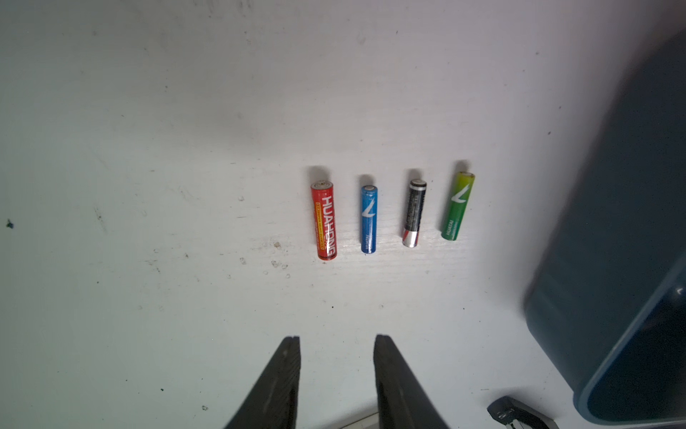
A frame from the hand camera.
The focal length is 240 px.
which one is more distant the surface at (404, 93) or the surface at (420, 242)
the surface at (420, 242)

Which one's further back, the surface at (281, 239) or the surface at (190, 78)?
the surface at (281, 239)

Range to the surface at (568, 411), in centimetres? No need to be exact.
roughly 29 cm

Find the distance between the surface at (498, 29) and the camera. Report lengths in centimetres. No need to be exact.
roughly 12 cm

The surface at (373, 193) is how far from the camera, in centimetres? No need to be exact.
roughly 14 cm

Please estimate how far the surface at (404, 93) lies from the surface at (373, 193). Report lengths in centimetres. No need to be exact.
roughly 5 cm

